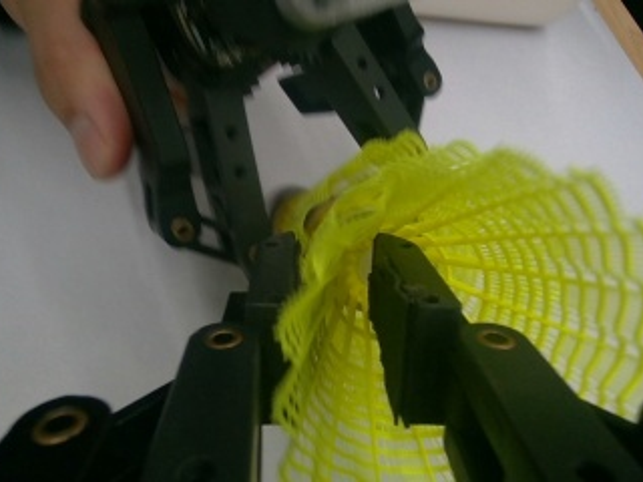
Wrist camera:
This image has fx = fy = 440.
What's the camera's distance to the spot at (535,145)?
Somewhere near 28.9 cm.

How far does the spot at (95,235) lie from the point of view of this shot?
About 16.5 cm from the camera.

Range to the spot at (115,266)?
About 16.4 cm from the camera.

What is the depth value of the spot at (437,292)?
Maybe 7.9 cm.

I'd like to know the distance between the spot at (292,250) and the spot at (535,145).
Around 25.1 cm, point to point.

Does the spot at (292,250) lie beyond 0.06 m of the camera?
yes

